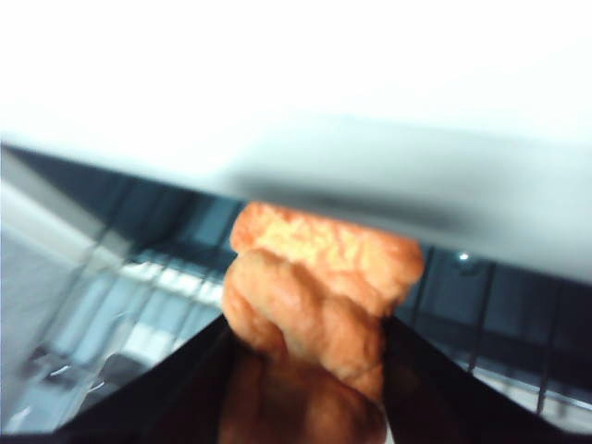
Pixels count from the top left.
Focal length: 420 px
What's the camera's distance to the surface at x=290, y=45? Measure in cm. 6.0 cm.
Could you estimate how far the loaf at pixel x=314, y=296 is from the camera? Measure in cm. 9.4 cm.
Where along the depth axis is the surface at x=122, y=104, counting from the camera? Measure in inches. 2.9 in.
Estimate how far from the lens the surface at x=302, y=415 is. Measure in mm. 91 mm.
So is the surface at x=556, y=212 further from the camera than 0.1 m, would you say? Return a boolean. False
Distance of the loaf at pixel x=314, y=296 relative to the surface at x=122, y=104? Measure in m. 0.055 m.
